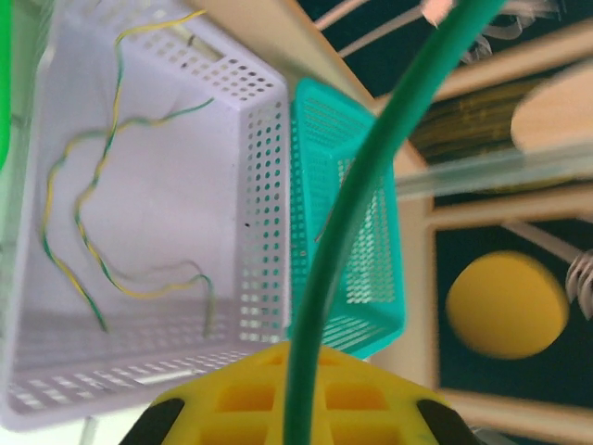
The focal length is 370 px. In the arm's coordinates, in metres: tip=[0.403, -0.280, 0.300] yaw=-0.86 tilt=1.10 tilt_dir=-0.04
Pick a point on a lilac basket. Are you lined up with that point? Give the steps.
Lilac basket: pixel (264, 213)
Going straight down, the gripper lands at: (17, 333)
Offset right in the picture: about 0.237 m
Offset up in the picture: about 0.131 m
Picture right, in the arm's axes = (cos(yaw), sin(yaw)) = (cos(-0.86), sin(-0.86)) = (0.652, -0.758)
Picture up, in the arm's axes = (-sin(yaw), cos(yaw)) = (0.758, 0.652)
Move = offset right * picture right + offset up * picture up = 0.237 * (0.652, -0.758) + 0.131 * (0.758, 0.652) = (0.254, -0.094) m
New position = tip + move = (0.403, -0.280) + (0.254, -0.094) = (0.657, -0.374) m
Length of the move = sqrt(0.254^2 + (-0.094)^2) = 0.271 m
Lined up (within 0.02 m)? 0.271 >= 0.02, so no
